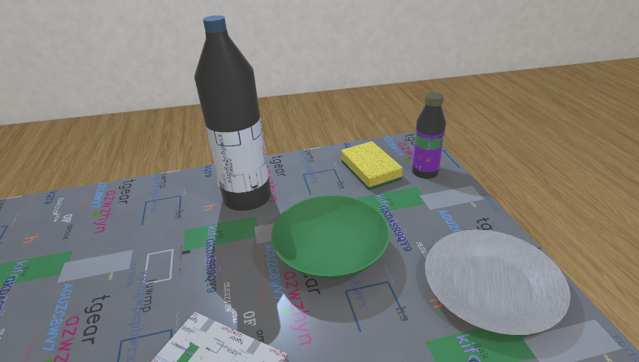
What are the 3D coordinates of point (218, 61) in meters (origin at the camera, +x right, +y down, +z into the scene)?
(-0.141, -0.168, 0.582)

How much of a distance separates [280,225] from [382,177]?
0.22 m

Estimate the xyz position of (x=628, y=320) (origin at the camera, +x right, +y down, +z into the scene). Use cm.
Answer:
(112.9, 51.0, 151.2)

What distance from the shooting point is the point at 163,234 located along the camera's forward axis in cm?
68.2

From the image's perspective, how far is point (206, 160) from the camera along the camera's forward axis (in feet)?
8.39

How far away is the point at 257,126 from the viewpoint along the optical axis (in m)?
0.66

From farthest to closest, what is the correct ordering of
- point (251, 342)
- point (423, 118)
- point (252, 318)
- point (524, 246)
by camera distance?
1. point (423, 118)
2. point (524, 246)
3. point (252, 318)
4. point (251, 342)

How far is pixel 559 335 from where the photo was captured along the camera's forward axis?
0.50 metres

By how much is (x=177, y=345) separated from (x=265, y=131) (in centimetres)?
239.0

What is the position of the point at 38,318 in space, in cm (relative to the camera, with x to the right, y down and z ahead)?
(-37.7, 18.5, 55.6)

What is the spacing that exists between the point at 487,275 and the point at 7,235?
2.523ft

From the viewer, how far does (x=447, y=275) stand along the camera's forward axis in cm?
57.3

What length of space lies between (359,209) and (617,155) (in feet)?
7.84

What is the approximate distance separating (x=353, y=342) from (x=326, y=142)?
7.241 feet

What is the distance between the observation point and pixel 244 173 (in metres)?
0.68

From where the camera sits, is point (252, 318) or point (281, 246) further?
point (281, 246)

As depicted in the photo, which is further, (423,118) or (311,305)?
(423,118)

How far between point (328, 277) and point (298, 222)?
14.0 cm

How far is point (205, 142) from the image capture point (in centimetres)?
273.4

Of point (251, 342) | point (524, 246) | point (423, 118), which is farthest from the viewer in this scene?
point (423, 118)

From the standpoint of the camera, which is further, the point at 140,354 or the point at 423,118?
the point at 423,118

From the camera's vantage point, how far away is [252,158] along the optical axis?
670mm

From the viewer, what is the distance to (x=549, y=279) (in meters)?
0.55
